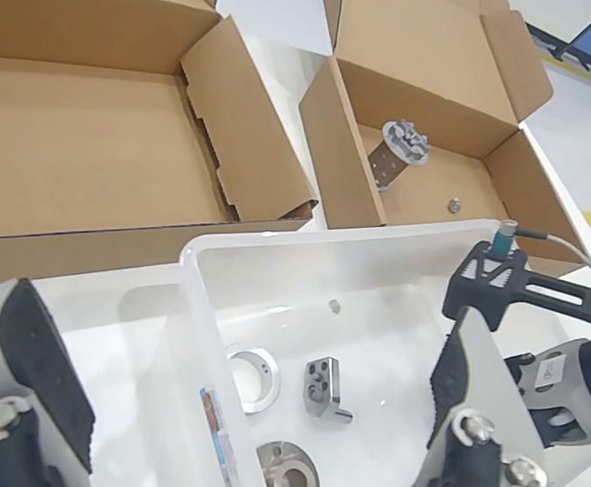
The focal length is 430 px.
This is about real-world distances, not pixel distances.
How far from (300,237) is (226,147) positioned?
139 mm

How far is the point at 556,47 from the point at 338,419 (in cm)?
434.4

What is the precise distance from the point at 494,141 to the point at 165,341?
52.7 cm

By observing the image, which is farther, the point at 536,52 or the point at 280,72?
the point at 536,52

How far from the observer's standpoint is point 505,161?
2.026 feet

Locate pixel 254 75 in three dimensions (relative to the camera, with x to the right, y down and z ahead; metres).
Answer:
(-0.034, -0.138, 0.363)

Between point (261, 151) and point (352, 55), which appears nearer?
point (261, 151)

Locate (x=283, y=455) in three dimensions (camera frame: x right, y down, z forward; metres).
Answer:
(-0.007, 0.142, 0.271)

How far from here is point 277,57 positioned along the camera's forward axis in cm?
52.6

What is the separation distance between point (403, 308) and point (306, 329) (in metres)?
0.116

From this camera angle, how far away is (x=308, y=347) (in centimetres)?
33.9

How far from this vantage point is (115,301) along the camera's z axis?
0.279 m

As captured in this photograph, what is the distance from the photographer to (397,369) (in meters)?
0.376

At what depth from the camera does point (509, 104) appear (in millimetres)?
616

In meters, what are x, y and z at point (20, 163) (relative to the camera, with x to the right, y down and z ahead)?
(-0.203, -0.061, 0.295)

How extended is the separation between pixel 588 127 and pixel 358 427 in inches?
140.08

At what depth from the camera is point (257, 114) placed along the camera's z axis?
1.162 ft

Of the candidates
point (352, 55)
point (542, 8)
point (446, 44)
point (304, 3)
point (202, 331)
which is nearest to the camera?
point (202, 331)

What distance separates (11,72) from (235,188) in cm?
20.9

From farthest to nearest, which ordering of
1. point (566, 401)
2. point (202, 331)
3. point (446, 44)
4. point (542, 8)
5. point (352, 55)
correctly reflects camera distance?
point (542, 8), point (446, 44), point (352, 55), point (566, 401), point (202, 331)

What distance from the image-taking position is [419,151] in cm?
45.3

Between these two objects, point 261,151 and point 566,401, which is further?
point 261,151

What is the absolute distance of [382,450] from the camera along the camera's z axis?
32.7 centimetres
